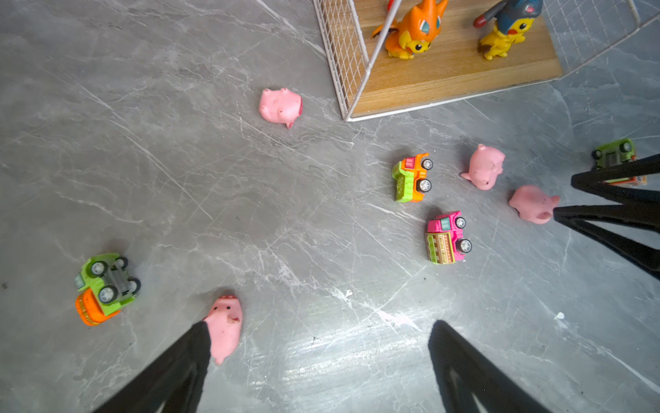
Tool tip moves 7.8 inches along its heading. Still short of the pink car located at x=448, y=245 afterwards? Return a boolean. false
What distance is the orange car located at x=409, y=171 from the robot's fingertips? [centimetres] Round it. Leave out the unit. 19
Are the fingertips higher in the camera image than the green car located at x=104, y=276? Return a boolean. false
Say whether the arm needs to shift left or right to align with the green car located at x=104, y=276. left
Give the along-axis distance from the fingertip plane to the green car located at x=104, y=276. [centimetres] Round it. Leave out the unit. 9
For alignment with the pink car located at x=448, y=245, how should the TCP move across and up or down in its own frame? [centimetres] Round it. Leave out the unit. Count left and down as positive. [-13, 5]
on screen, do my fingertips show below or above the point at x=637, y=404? above
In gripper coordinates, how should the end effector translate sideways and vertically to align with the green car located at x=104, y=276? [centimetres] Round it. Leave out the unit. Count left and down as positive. [18, 5]
